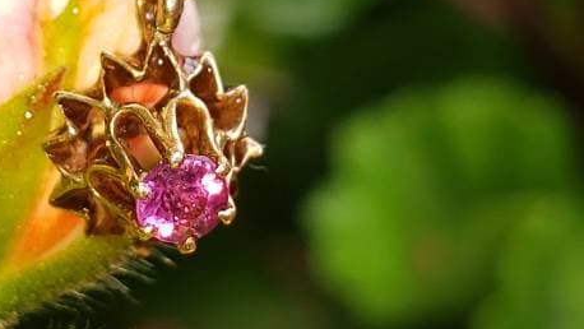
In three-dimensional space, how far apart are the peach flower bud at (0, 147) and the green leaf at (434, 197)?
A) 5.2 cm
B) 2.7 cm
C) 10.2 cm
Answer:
C
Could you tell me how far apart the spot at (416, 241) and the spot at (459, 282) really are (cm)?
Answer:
0.5 cm.
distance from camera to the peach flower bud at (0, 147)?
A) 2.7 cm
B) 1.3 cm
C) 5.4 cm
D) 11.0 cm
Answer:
D
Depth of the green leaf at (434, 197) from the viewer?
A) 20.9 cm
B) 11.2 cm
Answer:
A
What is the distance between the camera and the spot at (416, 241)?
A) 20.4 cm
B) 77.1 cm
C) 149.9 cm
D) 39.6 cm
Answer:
A
